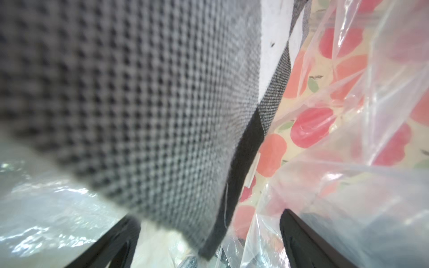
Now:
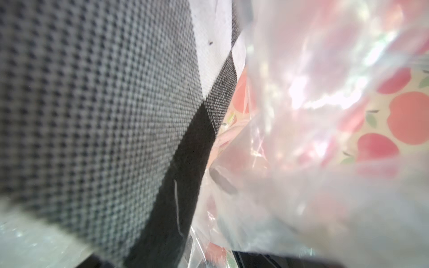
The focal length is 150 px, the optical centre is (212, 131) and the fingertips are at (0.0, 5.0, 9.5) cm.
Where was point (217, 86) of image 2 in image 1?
[272, 85]
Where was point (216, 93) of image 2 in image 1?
[270, 93]
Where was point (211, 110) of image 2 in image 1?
[263, 113]
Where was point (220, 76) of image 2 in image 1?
[276, 74]
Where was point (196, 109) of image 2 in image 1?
[252, 115]
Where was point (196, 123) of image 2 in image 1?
[250, 128]
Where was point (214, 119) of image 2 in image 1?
[265, 121]
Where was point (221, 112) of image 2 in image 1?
[272, 113]
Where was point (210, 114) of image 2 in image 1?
[262, 117]
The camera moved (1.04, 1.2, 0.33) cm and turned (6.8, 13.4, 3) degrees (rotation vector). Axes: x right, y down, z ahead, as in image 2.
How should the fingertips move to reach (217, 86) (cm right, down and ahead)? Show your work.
Match in image 1: (272, 85)
Lens distortion: small
Without the rotation = (272, 85) rotated by (-6.8, -13.4, -3) degrees = (231, 104)
Parallax in y = 104 − 86 = 18 px
Pixels from centre = 104 − 131 = -27 px
Depth = (focal length × move down − pixels from centre × move ahead) ÷ parallax = (150 × 1.2 − (-27) × 0.33) ÷ 18 = (180 − (-8.91)) ÷ 18 = 188.91 ÷ 18 = 10.5 cm
Right of the camera ≈ 0.4 cm
Down from the camera ≈ -3.0 cm
Offset = (right, down, depth) − fingertips = (0.4, -3.0, 10.5) − (0.0, 5.0, 9.5) = (0.4, -8.0, 1.0) cm
Would closing now pinch that exact spot? no
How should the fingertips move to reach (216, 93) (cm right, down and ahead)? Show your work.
Match in image 1: (270, 93)
Lens distortion: small
Without the rotation = (270, 93) rotated by (-6.8, -13.4, -3) degrees = (230, 111)
Parallax in y = 111 − 93 = 18 px
Pixels from centre = 111 − 131 = -20 px
Depth = (focal length × move down − pixels from centre × move ahead) ÷ parallax = (150 × 1.2 − (-20) × 0.33) ÷ 18 = (180 − (-6.6)) ÷ 18 = 186.6 ÷ 18 = 10.4 cm
Right of the camera = (x − centre x) × depth ÷ focal length = (216 − 212) × 10.4 ÷ 150 = 0.3 cm
Down from the camera = (y − centre y) × depth ÷ focal length = (93 − 131) × 10.4 ÷ 150 = -2.6 cm
Offset = (right, down, depth) − fingertips = (0.3, -2.6, 10.4) − (0.0, 5.0, 9.5) = (0.3, -7.6, 0.9) cm
Would closing now pinch that exact spot? no
